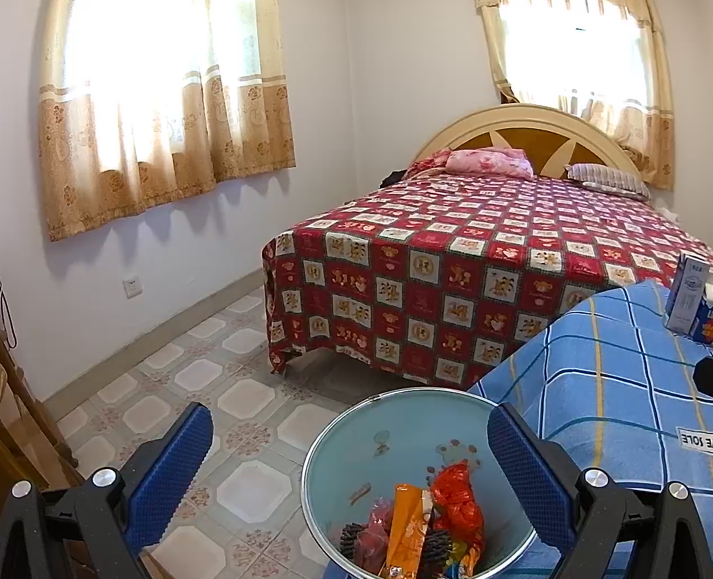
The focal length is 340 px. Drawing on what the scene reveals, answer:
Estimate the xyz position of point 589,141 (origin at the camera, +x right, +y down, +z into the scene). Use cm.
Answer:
(171.2, -112.1, 193.4)

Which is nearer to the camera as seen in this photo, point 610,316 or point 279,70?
point 610,316

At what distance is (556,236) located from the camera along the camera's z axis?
818 millimetres

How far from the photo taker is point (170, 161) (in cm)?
130.3

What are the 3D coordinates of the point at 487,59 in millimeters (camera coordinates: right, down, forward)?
(1016, -1798, 2094)

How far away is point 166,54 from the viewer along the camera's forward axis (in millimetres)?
1146

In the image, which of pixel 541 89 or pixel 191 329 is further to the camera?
pixel 541 89

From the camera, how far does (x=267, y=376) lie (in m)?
1.306

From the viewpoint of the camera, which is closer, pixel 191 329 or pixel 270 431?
pixel 270 431

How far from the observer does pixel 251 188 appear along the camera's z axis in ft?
6.360

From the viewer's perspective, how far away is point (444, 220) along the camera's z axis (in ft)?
3.316

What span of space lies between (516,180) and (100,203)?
7.374 ft

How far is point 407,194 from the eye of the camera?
1.450 metres

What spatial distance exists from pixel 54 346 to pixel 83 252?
16.55 inches

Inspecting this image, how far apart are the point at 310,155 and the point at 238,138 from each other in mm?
785

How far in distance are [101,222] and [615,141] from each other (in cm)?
317.5

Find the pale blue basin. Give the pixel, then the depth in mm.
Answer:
(349, 457), 339 mm

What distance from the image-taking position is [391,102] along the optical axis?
260.2 centimetres
